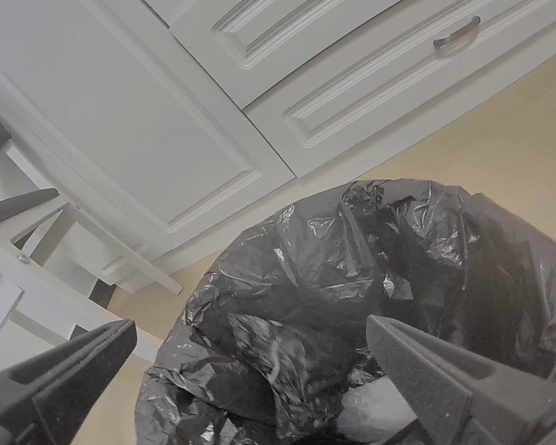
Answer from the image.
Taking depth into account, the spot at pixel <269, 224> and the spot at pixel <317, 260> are 1.7in apart.
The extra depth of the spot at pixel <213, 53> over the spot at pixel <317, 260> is 6.1in.
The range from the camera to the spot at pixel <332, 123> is 17.1in.
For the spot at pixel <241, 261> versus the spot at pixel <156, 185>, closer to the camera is the spot at pixel <241, 261>.
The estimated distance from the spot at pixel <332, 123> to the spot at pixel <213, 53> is 9.4in.
